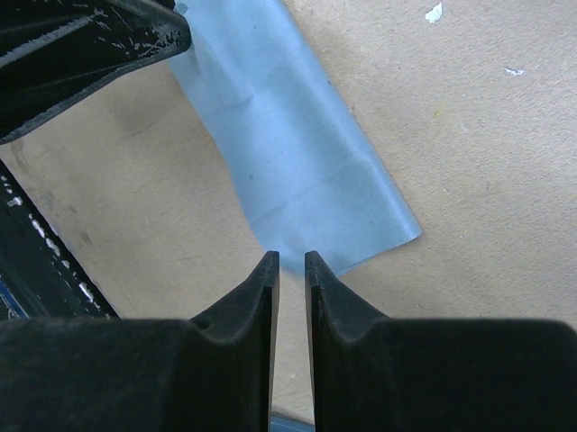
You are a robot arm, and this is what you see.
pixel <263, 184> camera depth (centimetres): 16.9
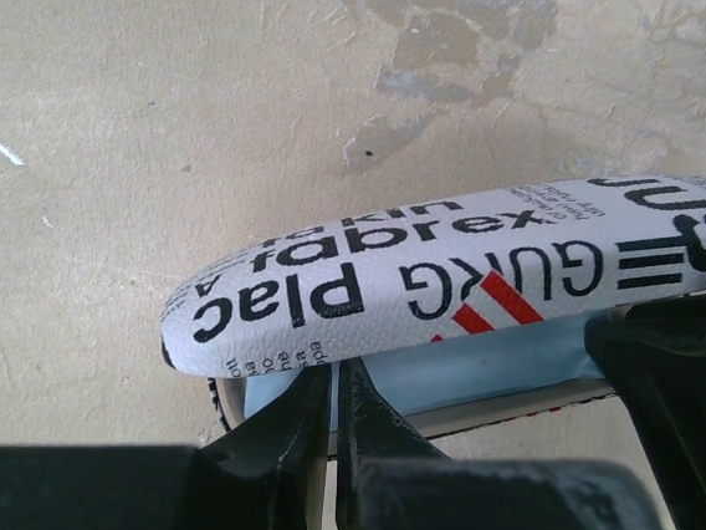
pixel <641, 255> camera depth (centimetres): 9.0
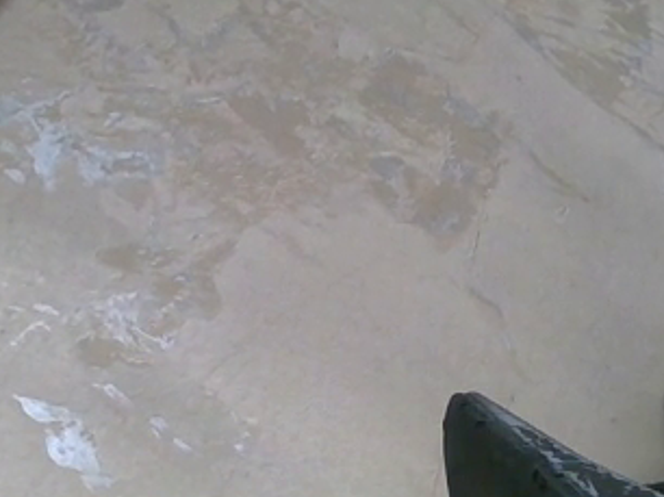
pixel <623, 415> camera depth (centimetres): 35.7
